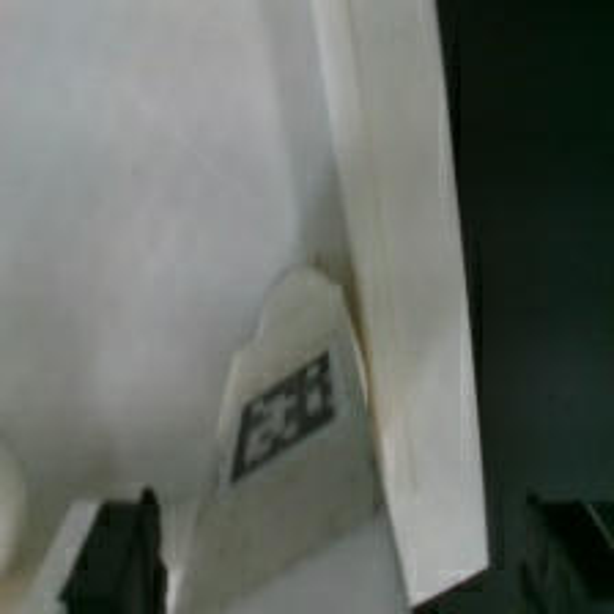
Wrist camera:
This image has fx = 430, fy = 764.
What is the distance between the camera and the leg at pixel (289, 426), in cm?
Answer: 8.7 cm.
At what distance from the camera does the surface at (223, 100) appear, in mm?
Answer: 133 mm.
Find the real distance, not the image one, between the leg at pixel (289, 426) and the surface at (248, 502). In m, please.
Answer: 0.014 m.
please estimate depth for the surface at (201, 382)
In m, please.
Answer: 0.145 m.
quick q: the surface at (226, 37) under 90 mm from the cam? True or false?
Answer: False.
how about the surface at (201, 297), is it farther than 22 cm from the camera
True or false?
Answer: False.
